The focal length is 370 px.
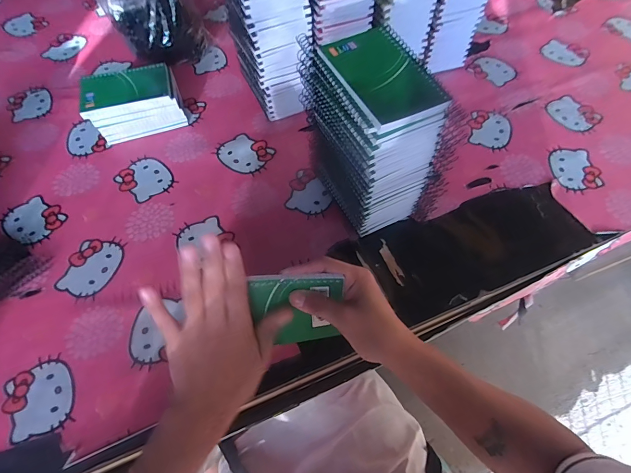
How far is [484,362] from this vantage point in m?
1.278

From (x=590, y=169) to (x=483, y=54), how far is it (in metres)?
0.308

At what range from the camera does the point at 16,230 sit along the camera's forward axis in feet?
1.745

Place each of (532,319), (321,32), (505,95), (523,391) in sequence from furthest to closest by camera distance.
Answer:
(532,319), (523,391), (505,95), (321,32)

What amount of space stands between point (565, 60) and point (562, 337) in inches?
41.98

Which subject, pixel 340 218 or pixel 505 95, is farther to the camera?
pixel 505 95

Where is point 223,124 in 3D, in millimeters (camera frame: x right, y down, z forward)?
(-158, -191, 634)

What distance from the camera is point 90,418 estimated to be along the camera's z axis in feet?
1.336

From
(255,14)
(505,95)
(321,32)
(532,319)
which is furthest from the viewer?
(532,319)

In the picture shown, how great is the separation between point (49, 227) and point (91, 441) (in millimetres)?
306

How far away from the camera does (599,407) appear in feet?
4.091

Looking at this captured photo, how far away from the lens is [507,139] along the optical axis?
60.1 cm

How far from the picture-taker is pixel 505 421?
36.5 cm

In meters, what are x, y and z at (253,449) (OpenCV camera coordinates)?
(-0.094, 0.323, 0.561)

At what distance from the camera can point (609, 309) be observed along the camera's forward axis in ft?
4.624

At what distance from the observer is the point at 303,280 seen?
1.169 feet

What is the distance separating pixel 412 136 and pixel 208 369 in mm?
298

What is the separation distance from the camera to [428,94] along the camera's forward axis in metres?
0.355

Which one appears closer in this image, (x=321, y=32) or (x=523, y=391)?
(x=321, y=32)

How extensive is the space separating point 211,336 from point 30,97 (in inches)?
25.37

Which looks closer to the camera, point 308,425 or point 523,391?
point 308,425

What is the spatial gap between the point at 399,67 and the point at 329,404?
0.439 m

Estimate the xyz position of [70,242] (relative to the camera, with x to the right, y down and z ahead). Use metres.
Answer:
(-0.343, 0.009, 0.523)
